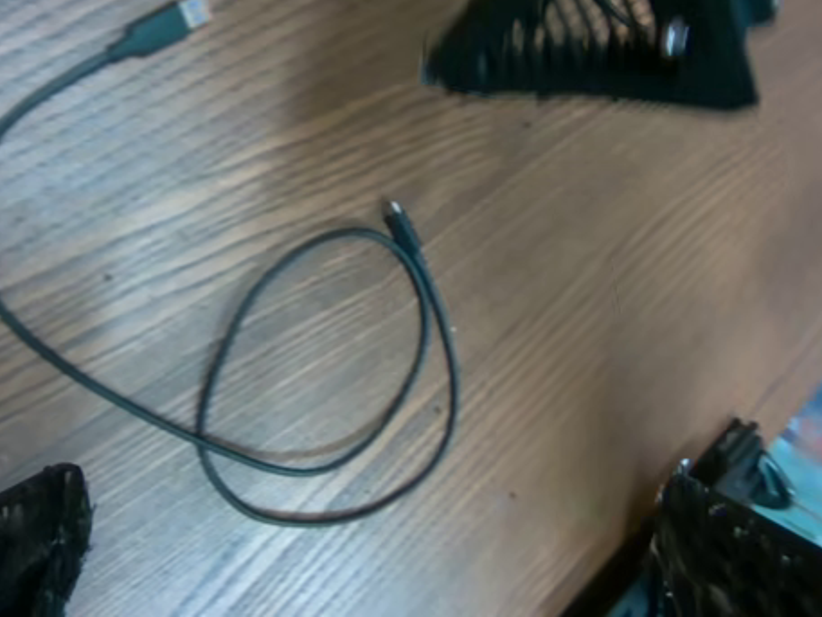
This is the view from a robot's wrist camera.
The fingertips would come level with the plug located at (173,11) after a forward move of 8.3 in.
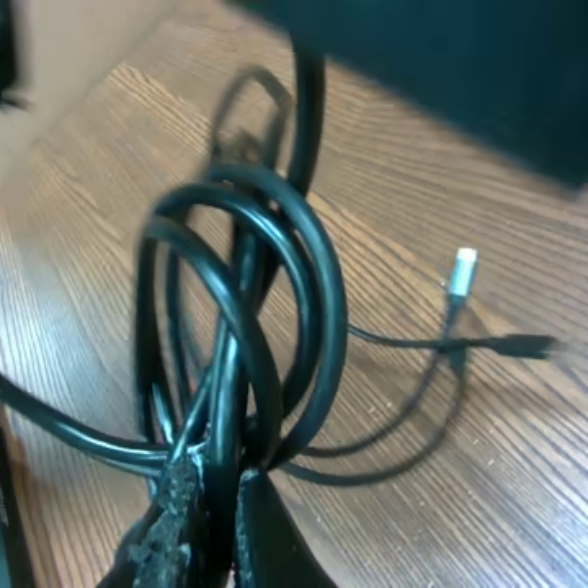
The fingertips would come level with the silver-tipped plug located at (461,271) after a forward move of 9.7 in.
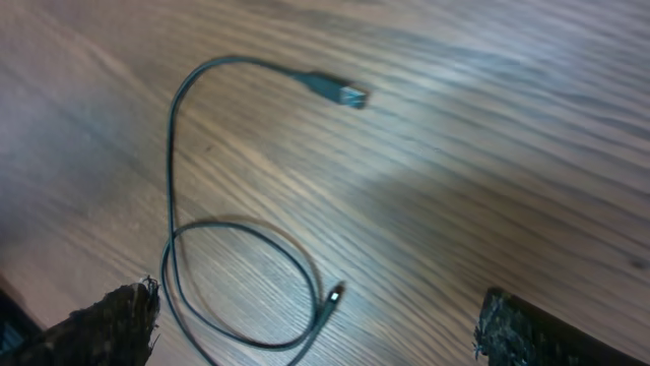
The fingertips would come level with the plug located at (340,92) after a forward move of 5.4 in.
